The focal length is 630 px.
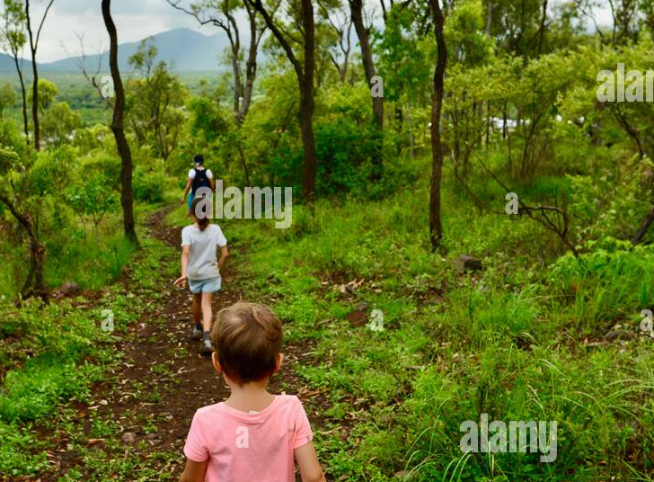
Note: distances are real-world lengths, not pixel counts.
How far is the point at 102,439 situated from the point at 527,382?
3991mm

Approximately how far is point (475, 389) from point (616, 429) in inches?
38.6

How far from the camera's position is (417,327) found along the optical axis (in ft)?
26.1

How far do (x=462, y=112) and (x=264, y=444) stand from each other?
594 inches

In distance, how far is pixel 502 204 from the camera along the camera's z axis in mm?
14632

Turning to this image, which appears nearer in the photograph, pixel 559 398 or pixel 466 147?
pixel 559 398

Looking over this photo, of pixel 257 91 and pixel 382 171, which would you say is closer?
pixel 382 171

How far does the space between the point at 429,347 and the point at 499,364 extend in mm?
1634

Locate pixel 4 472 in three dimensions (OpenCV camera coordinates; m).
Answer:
(-2.80, 2.02, 5.13)

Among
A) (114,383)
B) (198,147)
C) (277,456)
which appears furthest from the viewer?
(198,147)

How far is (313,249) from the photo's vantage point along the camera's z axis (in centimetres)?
1308

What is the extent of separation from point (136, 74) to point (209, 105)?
27726 mm

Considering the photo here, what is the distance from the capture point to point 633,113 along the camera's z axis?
12.8 meters

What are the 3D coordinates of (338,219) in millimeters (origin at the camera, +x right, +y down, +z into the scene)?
(215, -485, 14714)

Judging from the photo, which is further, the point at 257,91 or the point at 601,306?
the point at 257,91

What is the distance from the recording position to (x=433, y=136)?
38.4 feet

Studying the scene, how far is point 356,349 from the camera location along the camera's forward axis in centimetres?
780

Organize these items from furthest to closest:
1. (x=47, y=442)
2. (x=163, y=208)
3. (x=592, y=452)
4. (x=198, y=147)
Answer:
(x=163, y=208) → (x=198, y=147) → (x=47, y=442) → (x=592, y=452)

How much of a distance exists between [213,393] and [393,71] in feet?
41.9

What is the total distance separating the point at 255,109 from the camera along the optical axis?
21.5 meters

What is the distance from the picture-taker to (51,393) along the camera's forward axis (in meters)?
6.61

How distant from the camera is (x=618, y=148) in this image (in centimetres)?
1483

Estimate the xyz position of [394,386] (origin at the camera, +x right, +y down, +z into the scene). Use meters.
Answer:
(0.66, 1.47, 6.52)
